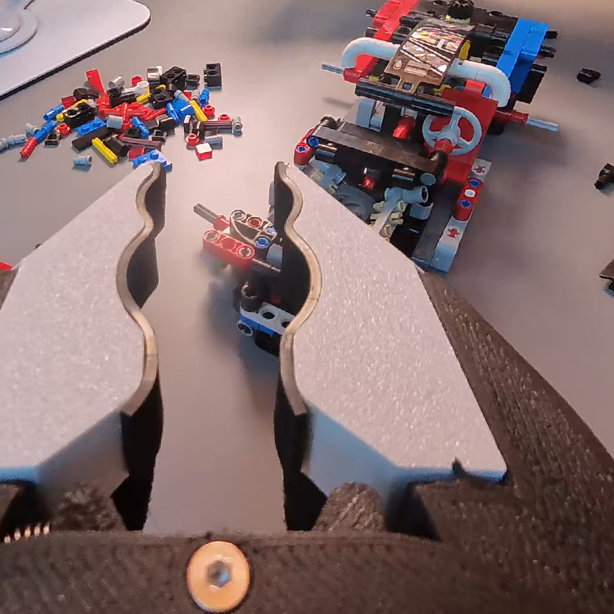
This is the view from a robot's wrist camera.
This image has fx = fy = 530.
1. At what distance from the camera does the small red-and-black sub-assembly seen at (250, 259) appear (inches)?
Somewhere near 8.0 in.
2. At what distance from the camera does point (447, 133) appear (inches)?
Somewhere near 8.7 in.
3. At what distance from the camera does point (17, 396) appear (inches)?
Somewhere near 2.7 in.
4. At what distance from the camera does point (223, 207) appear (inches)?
Somewhere near 10.1 in.
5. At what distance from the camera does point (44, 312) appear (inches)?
Somewhere near 3.2 in.
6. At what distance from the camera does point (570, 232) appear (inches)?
Somewhere near 10.6 in.
